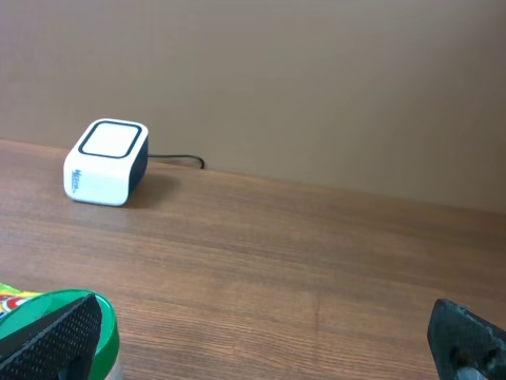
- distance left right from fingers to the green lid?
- left 13.2 centimetres
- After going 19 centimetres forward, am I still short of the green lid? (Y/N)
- N
